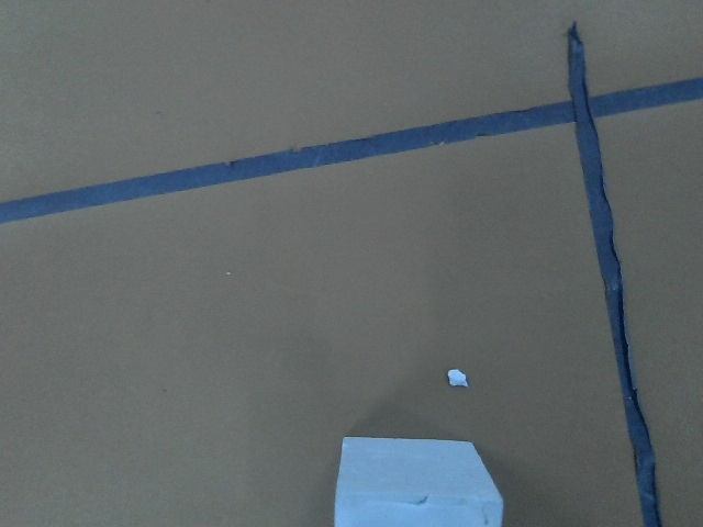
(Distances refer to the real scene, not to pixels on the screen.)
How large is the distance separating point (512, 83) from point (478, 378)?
140 millimetres

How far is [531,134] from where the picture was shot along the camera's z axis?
9.48 inches

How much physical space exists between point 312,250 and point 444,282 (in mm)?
64

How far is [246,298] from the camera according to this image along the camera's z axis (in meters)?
0.245

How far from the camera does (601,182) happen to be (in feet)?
0.784

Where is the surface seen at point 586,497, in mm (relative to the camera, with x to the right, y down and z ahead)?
(108, 107, 235)

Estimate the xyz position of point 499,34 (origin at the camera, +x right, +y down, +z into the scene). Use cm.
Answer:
(7.0, -11.0, 24.3)

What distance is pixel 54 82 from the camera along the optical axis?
25.1 centimetres

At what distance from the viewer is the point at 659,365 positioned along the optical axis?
236 millimetres

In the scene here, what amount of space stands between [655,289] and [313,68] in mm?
191

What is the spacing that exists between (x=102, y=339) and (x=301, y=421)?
0.341 feet

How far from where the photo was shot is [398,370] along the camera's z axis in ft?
0.790

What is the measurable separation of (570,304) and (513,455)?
0.075m

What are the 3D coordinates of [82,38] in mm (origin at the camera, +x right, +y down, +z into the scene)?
(-133, -113, 251)

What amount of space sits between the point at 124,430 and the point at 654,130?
289mm

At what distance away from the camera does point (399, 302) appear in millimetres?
242

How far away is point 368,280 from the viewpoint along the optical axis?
0.795 ft

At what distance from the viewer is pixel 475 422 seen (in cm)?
23.9
